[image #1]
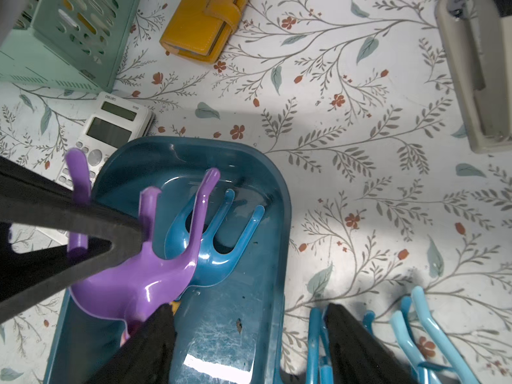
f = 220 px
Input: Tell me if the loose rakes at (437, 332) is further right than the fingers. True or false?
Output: True.
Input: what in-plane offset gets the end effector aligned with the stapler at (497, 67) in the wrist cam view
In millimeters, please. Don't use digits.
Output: Right by one hundred eighty-five millimetres / up by ninety-two millimetres.
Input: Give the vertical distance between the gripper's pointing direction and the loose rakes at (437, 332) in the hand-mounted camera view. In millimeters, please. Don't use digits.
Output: Down by eighty-five millimetres.
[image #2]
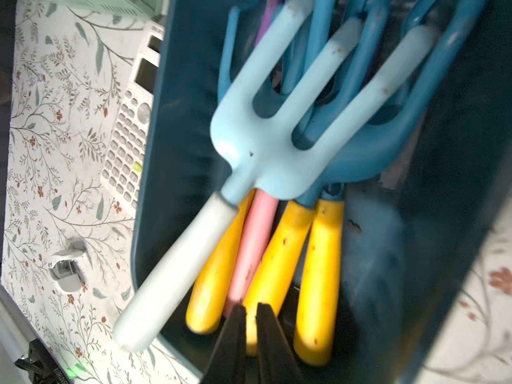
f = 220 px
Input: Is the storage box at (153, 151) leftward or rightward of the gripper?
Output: Left.
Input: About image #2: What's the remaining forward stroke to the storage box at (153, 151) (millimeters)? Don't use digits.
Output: Seventy-four millimetres.
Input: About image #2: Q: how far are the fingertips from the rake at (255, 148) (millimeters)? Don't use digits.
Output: Seventy-two millimetres.
